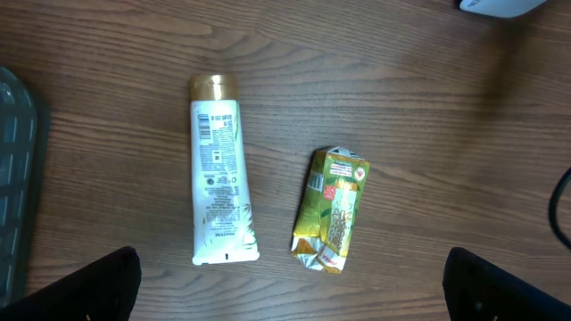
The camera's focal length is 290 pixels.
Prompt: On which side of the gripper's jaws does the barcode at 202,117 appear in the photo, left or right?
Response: left

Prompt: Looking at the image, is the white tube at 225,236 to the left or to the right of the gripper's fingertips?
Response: left

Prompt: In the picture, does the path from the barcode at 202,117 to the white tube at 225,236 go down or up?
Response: down

